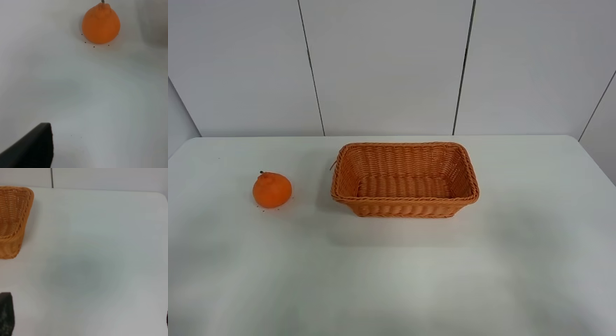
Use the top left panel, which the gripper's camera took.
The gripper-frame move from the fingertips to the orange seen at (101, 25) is 1 inch to the left, 1 inch up and 14 inches forward.
